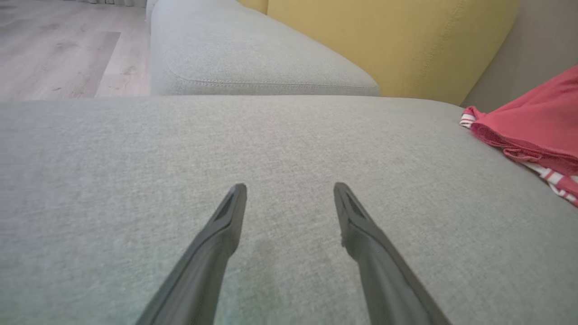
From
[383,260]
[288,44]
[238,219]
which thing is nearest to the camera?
[383,260]

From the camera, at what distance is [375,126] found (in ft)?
0.821

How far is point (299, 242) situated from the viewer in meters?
0.118

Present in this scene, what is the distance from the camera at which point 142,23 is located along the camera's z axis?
1.886 meters

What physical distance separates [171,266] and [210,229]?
3.8 centimetres

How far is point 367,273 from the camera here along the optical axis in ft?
0.235

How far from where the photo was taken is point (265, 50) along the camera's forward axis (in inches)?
19.70

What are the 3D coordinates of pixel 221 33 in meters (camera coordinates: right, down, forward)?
(-0.166, -0.345, 0.539)

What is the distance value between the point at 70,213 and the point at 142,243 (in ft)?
0.140

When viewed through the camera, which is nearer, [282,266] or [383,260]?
[383,260]

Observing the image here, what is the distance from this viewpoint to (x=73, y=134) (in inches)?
6.07

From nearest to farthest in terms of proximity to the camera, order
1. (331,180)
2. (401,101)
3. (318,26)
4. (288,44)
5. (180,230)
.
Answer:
(180,230) < (331,180) < (401,101) < (288,44) < (318,26)

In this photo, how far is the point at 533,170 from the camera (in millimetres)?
262

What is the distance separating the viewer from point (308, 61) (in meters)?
0.521

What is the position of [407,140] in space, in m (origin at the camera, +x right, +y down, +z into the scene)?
(0.127, -0.034, 0.236)

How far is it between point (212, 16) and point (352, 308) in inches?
33.79

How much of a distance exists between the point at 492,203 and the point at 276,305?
0.664 ft

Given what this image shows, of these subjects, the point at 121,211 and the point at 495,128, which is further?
the point at 495,128

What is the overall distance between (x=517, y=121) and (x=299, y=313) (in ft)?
1.180

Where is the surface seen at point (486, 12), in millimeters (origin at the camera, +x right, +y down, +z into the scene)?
(468, -380, 491)

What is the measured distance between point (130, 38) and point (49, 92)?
3.065 ft

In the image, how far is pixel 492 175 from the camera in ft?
0.725

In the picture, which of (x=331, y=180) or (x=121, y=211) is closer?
(x=121, y=211)
